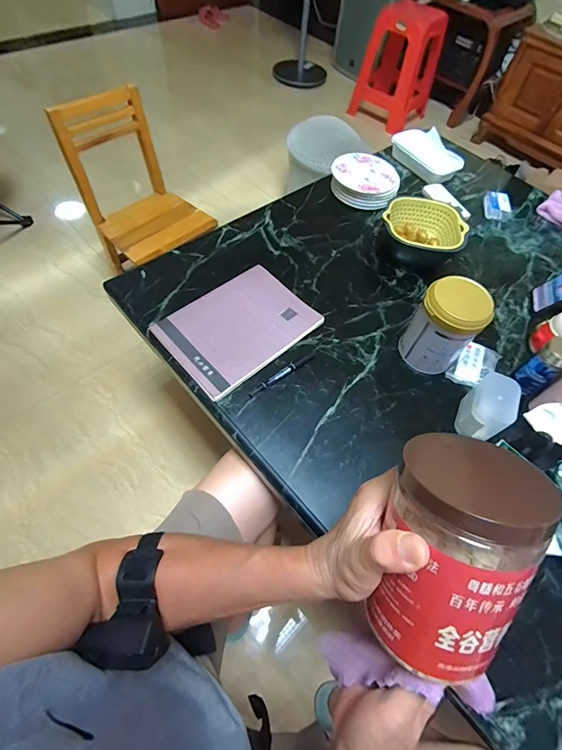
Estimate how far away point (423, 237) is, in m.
0.751
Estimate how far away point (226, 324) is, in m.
0.664
